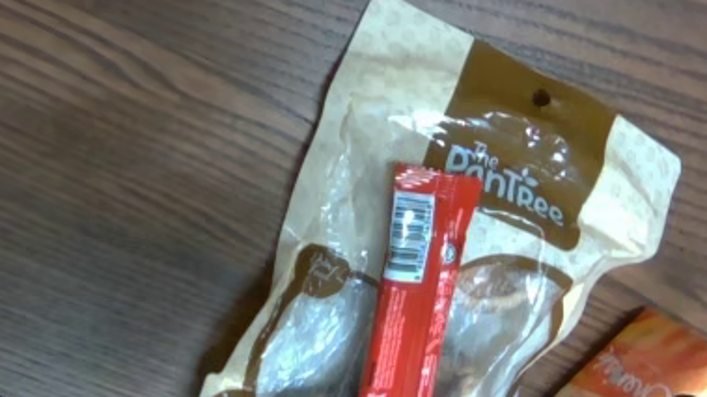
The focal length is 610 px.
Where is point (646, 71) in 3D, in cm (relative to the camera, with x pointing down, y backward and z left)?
(-5.4, -26.4, -12.4)

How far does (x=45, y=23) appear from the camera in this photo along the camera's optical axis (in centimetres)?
21.9

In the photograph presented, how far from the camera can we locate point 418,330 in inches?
8.98

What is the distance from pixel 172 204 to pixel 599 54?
0.187 meters

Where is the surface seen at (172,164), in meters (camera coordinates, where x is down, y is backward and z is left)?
(-0.013, -0.236, 0.071)

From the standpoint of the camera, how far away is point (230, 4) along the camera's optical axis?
0.752 ft

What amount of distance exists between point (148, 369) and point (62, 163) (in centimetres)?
9.2

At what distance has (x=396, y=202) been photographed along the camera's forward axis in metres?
0.219

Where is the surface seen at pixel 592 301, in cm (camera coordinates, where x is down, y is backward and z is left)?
(4.7, -28.1, -10.9)

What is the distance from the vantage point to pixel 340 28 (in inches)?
9.37

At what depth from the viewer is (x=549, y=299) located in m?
0.246

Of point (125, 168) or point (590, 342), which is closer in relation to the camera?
point (125, 168)

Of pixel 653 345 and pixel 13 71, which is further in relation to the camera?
pixel 653 345

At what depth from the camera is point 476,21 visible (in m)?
0.247

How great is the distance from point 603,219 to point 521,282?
1.73 inches

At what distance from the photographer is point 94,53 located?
0.224 m

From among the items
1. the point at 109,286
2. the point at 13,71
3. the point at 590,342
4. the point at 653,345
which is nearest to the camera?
the point at 13,71

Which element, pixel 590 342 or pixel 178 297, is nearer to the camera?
pixel 178 297

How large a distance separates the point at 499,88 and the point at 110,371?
0.196 meters

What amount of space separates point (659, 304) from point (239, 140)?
0.680ft

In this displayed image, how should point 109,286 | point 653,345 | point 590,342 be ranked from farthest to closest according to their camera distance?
point 590,342, point 653,345, point 109,286

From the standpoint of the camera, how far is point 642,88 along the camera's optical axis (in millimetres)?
265
